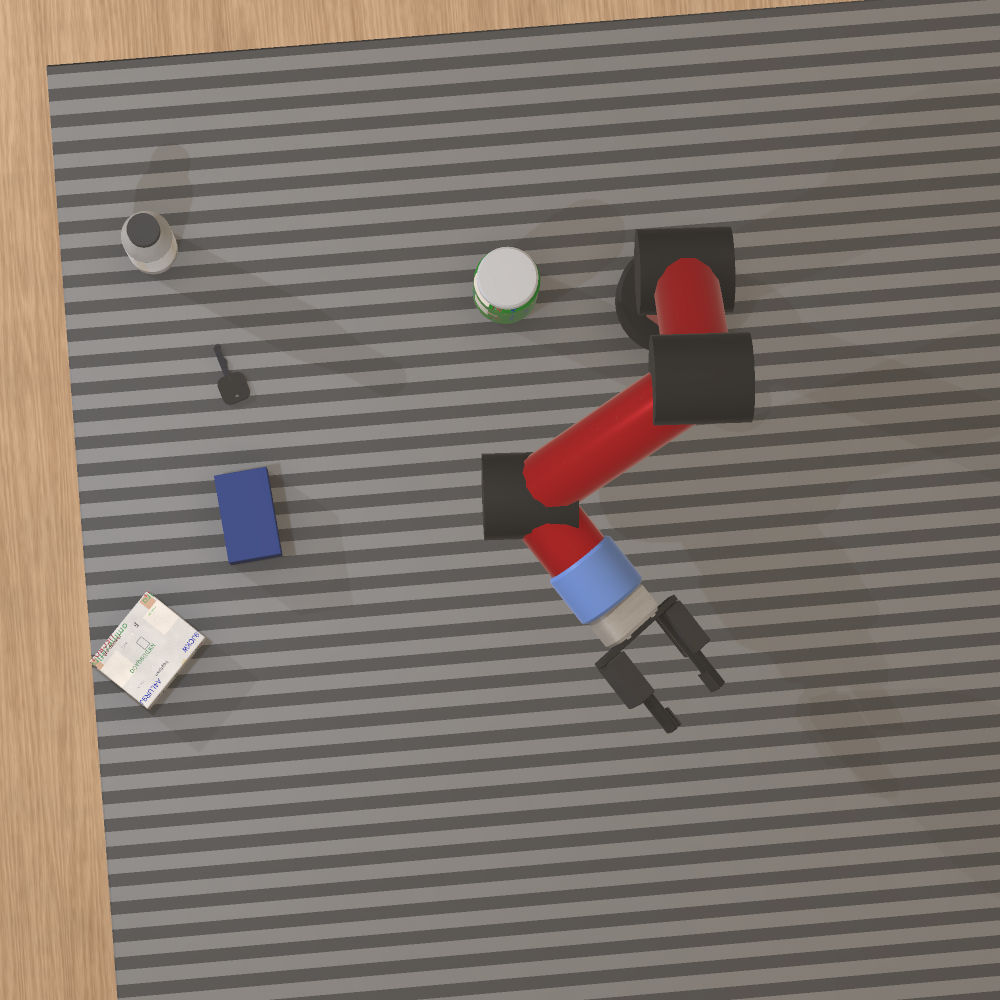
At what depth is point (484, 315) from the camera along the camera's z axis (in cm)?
311.0

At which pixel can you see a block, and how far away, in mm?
(248, 516), 3063 mm

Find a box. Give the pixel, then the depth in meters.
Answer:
(148, 650), 3.059 meters

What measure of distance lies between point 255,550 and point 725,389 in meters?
0.528

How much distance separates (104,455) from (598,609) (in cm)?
51.4

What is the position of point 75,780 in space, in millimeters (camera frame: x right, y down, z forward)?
(-483, 319, 3751)

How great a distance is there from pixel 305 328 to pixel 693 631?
480 mm

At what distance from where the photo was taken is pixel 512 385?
3.116m

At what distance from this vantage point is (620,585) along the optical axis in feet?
9.561

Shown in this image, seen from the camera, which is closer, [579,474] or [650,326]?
[579,474]

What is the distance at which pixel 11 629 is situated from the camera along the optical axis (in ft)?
12.347

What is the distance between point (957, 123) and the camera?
10.329 feet

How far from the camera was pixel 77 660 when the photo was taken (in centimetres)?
376.2

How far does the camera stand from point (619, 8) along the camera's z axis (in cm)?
384.2

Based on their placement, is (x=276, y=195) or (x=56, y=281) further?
(x=56, y=281)

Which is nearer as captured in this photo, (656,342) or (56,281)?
(656,342)

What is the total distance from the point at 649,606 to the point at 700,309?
28.3 cm

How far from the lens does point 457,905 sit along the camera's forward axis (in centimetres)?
307.3

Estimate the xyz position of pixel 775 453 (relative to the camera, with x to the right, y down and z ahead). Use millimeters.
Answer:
(260, -44, 3117)
